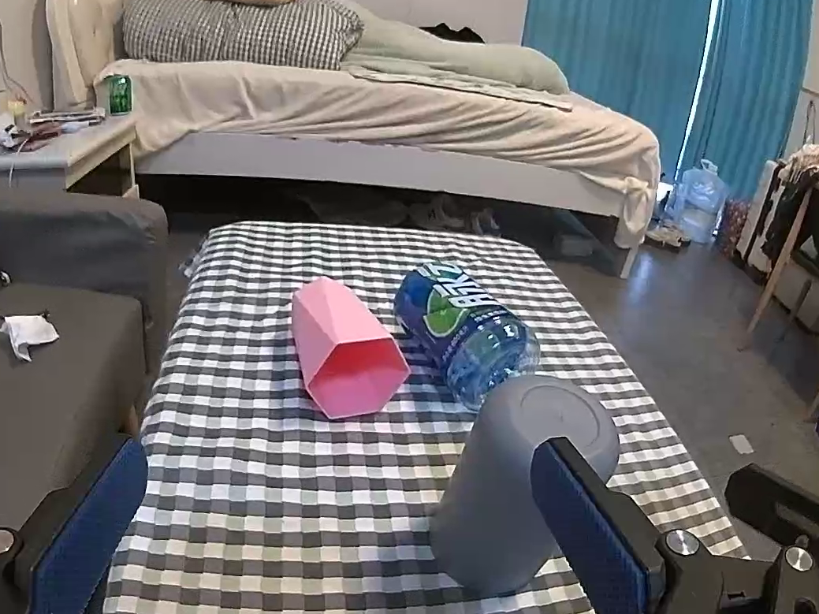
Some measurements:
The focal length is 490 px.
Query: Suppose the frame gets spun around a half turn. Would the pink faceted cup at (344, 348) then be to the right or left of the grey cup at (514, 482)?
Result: Right.
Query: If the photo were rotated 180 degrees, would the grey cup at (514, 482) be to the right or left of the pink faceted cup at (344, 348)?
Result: Left.
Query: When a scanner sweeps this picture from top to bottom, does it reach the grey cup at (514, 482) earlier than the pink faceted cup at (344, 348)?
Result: No.
